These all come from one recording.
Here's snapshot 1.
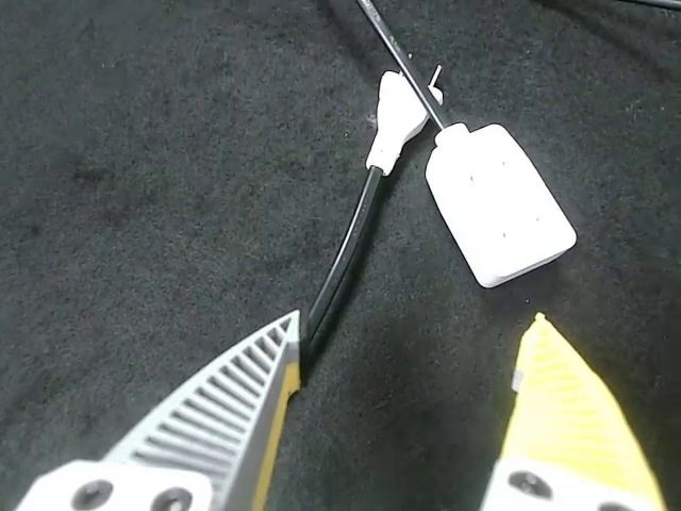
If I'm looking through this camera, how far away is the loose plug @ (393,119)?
17.8 cm.
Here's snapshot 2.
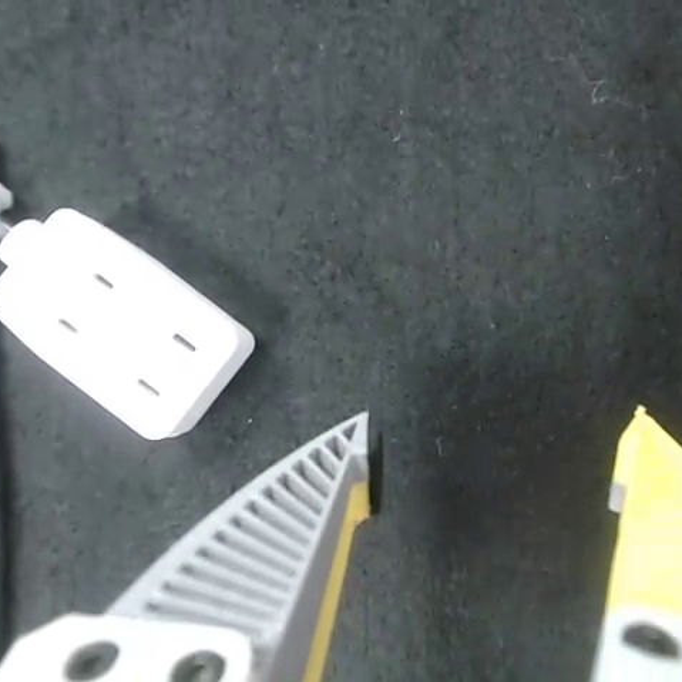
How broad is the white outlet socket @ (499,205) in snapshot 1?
3.2 cm.
